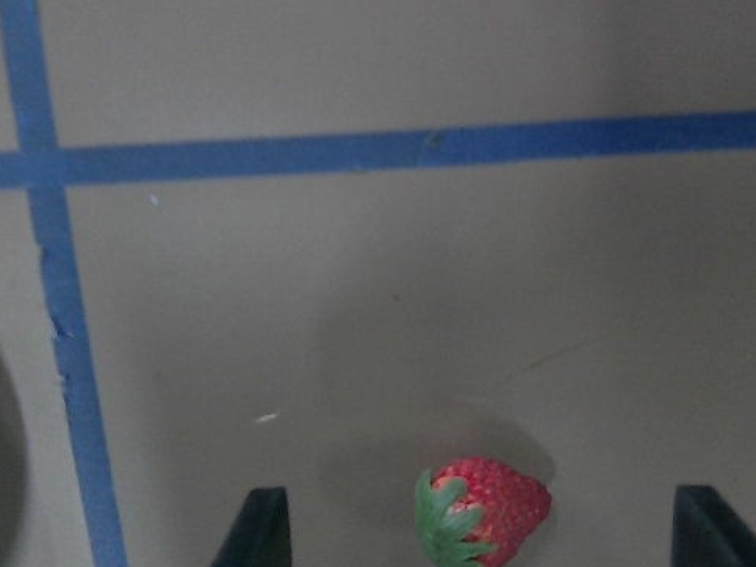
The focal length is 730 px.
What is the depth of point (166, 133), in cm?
18.5
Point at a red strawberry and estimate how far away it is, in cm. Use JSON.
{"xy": [479, 508], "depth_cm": 19.5}
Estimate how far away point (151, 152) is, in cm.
18.6
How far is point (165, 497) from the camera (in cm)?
21.2
